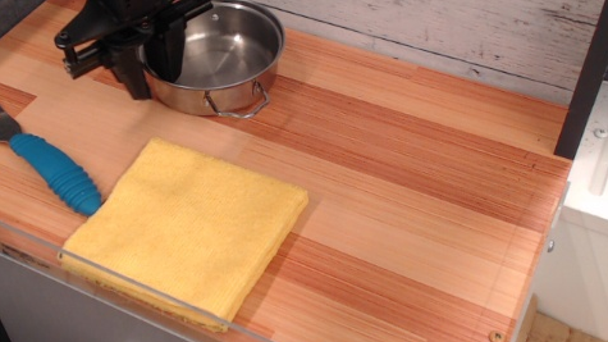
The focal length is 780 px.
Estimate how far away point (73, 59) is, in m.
0.455
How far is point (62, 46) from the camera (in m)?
0.441
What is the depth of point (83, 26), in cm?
45.0
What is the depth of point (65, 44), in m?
0.441
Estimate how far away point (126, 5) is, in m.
0.441
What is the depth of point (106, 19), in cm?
45.2
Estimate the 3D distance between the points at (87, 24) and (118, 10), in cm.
2.1
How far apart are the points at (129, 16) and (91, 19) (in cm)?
2.3
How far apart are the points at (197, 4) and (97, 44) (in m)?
0.068
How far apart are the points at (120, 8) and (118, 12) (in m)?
0.005
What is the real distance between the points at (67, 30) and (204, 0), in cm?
9.0
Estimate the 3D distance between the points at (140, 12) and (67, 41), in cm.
4.5
